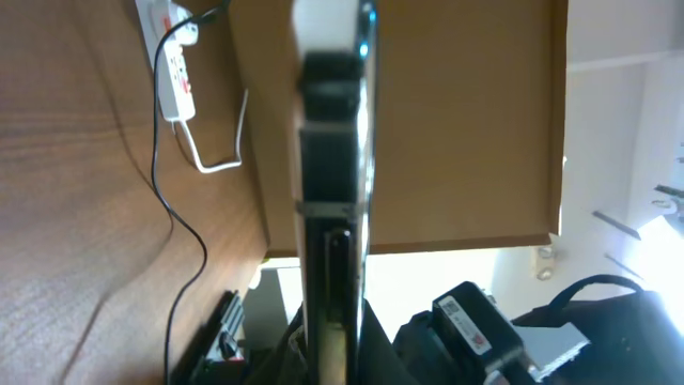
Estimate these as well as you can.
Operator: distance from camera to point [202, 273]?
Robot: 56.4 cm.
Operator: Find a wooden table. Give the pixel, then the depth in centimetres.
Robot: [96, 214], 34.8 cm
